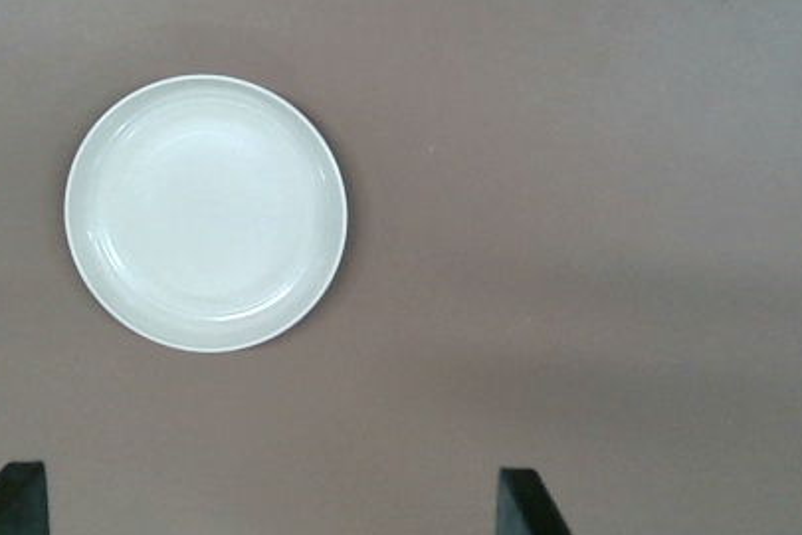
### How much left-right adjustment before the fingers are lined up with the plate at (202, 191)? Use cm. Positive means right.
-8

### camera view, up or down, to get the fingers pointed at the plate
up

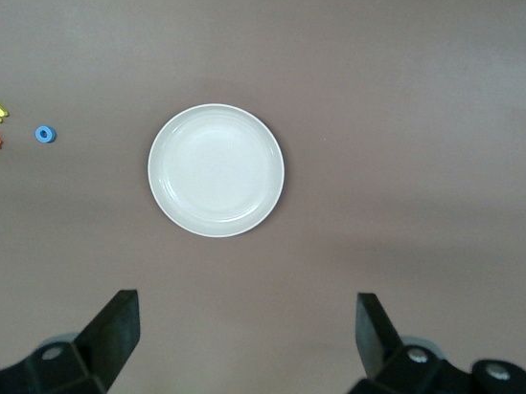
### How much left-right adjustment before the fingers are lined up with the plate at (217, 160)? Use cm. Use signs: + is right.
-7

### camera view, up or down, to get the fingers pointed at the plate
up

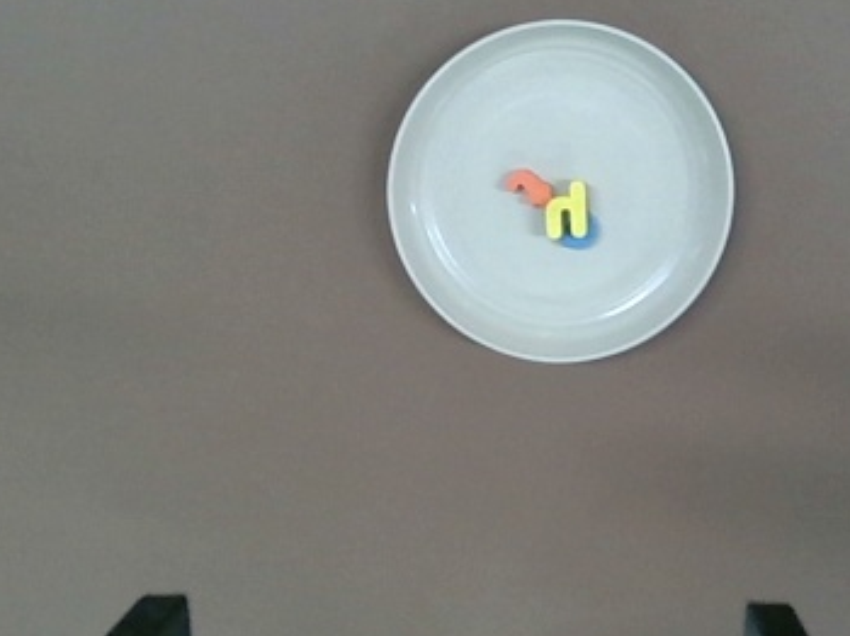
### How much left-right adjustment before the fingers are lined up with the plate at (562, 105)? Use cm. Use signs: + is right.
3

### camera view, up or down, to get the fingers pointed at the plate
up

